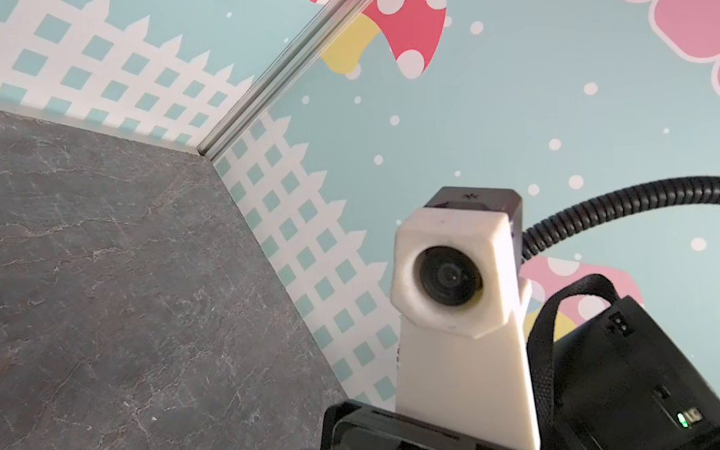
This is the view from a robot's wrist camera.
The actual distance between the point at 247,290 and the point at 473,219 is close to 22.5 inches.
A straight line from the point at 315,173 to the point at 409,11 would be 11.4 inches long.
As for the point at 473,219 and the point at 420,94, the farther away is the point at 420,94.
In camera coordinates, the point at 315,173 has a depth of 31.1 inches.
The estimated depth of the point at 185,403 from the camera is 17.6 inches.
